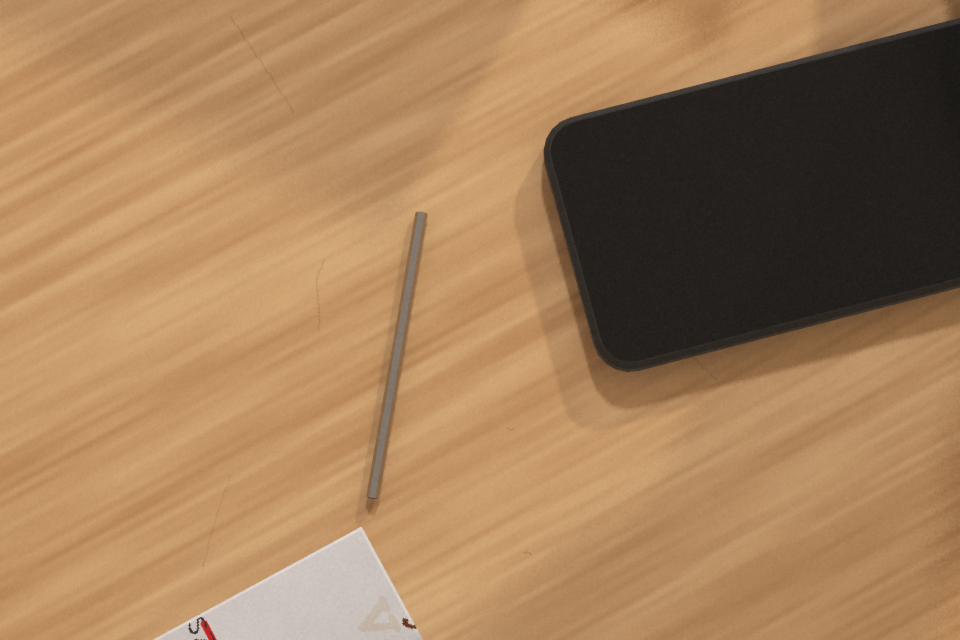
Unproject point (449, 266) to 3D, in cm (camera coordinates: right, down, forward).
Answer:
(-0.9, -1.5, 98.1)

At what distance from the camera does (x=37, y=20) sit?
3.256 feet

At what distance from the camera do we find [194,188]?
98.4 cm

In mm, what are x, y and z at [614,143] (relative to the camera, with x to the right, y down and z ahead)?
(38, -50, 979)

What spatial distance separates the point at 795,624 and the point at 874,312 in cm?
9.2

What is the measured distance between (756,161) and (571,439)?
0.095m

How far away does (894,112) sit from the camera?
981mm

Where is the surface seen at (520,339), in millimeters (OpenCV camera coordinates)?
(12, 6, 978)

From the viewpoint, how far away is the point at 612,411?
3.196ft

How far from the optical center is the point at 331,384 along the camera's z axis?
3.199ft

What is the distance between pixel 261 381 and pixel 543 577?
97mm

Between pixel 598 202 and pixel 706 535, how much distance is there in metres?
0.099

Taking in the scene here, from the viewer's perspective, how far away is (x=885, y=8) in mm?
995

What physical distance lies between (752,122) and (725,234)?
34 millimetres

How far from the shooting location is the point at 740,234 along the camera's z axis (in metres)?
0.975

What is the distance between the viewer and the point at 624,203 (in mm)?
976

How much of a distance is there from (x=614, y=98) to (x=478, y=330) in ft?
0.257

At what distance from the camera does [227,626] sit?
936 mm
